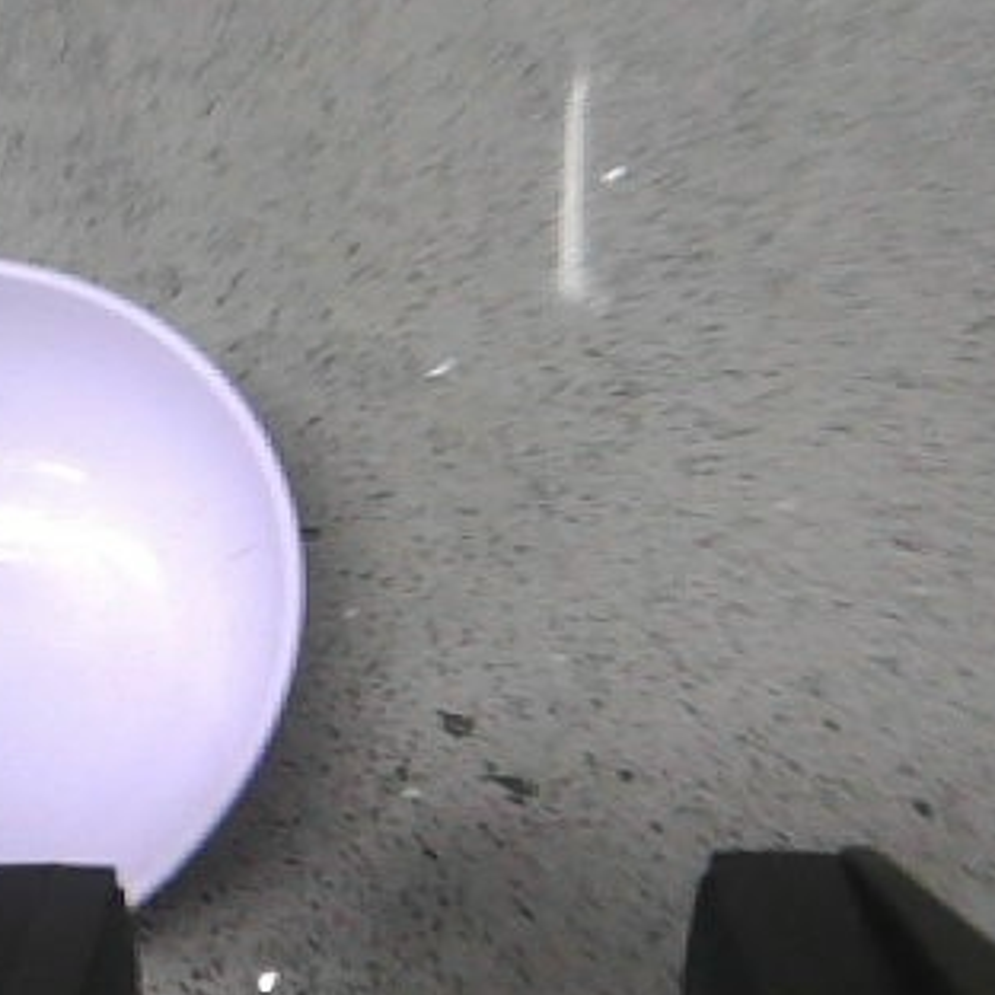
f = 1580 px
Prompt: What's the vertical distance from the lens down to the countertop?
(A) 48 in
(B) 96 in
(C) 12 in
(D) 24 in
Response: (C) 12 in

